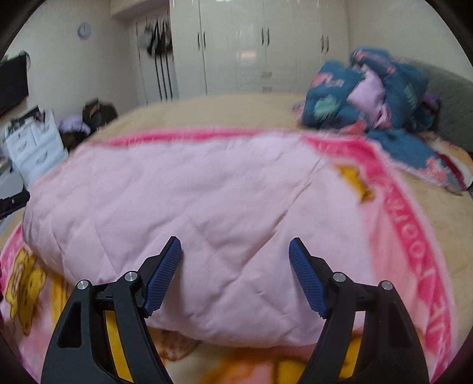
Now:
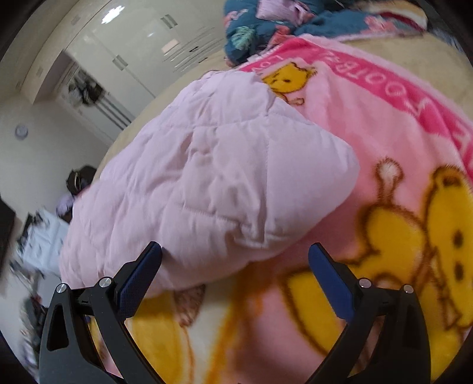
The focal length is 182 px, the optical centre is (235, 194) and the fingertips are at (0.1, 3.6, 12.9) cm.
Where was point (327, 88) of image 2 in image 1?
[374, 220]
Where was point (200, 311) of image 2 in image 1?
[189, 355]
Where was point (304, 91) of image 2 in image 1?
[356, 210]
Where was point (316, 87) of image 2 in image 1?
[367, 214]
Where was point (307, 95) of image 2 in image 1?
[357, 218]
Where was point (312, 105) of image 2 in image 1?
[357, 230]
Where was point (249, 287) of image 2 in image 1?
[245, 356]
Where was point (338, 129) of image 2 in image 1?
[366, 267]
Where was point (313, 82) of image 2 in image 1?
[367, 207]
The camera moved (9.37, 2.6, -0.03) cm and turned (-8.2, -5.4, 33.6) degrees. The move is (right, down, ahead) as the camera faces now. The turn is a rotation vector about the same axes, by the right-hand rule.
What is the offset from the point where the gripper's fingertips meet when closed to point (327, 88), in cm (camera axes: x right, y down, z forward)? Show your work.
Match in image 1: (374, 220)
Lens distortion: too large to triangulate
Depth by eye ≈ 20.4 cm
Right of the camera ≈ 13.2 cm
Down from the camera ≈ -15.2 cm
Offset = (right, down, depth) - fingertips = (13.2, -15.2, 20.4) - (0.1, 3.6, 12.9) = (13.1, -18.8, 7.5) cm
Between the fingers? no
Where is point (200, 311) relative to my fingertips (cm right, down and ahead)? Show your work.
Match in image 1: (189, 355)
Lens distortion: too large to triangulate
Depth by eye ≈ 15.0 cm
Right of the camera ≈ -3.4 cm
Down from the camera ≈ 11.6 cm
Offset = (right, down, depth) - fingertips = (-3.4, 11.6, 15.0) - (0.1, 3.6, 12.9) = (-3.5, 8.0, 2.1) cm
Between the fingers? no
